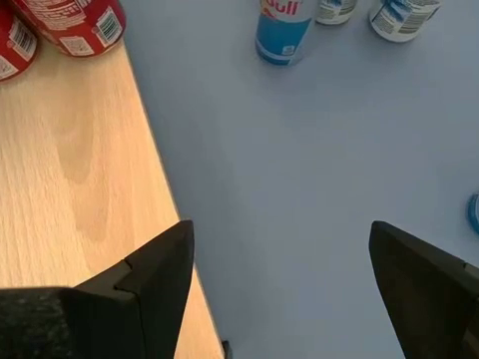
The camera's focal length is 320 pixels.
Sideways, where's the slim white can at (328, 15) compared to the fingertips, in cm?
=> Right by 6.1cm.
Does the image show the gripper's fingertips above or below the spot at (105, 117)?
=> Below.
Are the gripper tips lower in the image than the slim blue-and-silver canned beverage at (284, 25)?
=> Yes.
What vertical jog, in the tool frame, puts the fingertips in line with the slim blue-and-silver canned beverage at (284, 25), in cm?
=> Up by 8.2cm.
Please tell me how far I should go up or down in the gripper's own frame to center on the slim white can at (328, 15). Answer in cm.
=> Up by 9.8cm.
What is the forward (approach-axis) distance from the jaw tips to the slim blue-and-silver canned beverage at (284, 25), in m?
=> 0.203m.
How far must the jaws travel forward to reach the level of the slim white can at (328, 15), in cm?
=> 26.7cm.
